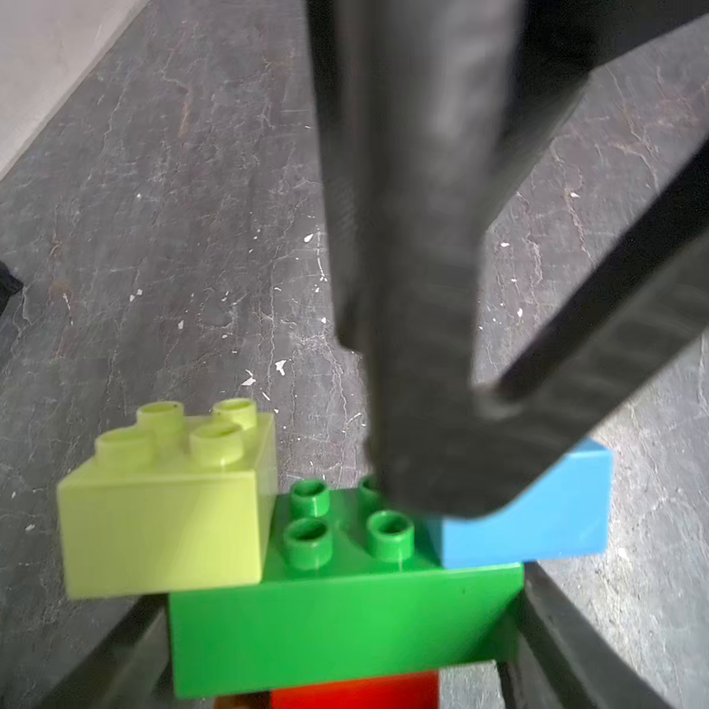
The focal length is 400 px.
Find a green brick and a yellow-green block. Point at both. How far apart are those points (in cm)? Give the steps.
Green brick: at (362, 616), depth ≈ 7.1 cm
Yellow-green block: at (165, 506), depth ≈ 6.4 cm
Difference in the image plane ≈ 3.8 cm
Depth difference = 7.1 − 6.4 = 0.7 cm
Total distance = √(difference in the image plane² + depth difference²) = √(3.8² + 0.7²) = 3.9 cm
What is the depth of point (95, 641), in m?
0.222
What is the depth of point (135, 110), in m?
0.434
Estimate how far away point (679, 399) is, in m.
0.256
